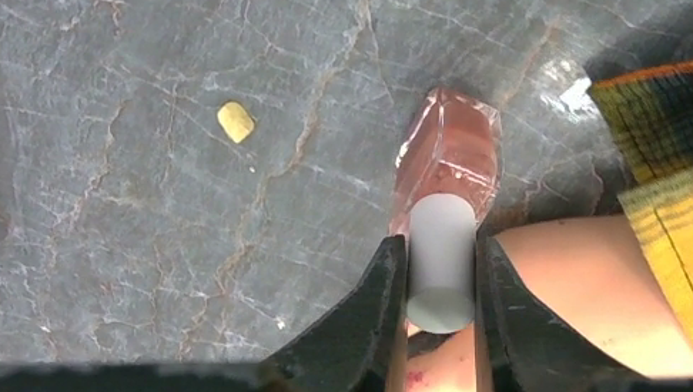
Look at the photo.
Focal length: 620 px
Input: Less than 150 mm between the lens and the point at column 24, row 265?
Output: no
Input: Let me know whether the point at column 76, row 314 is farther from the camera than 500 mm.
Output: no
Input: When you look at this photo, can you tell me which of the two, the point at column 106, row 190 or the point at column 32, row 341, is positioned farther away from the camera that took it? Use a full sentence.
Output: Ranking the point at column 106, row 190 and the point at column 32, row 341 by depth, the farther comes out as the point at column 32, row 341.
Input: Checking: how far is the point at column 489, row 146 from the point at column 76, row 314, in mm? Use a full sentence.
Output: Measured in 3D, the distance from the point at column 489, row 146 to the point at column 76, row 314 is 204 mm.
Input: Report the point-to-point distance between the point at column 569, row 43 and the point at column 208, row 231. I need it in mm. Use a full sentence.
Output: The direct distance between the point at column 569, row 43 and the point at column 208, row 231 works out to 142 mm.
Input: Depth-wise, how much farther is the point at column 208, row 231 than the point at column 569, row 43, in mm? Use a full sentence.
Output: Relative to the point at column 569, row 43, the point at column 208, row 231 is further back by 74 mm.
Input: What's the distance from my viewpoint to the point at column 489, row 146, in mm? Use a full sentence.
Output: The point at column 489, row 146 has a depth from the camera of 151 mm.
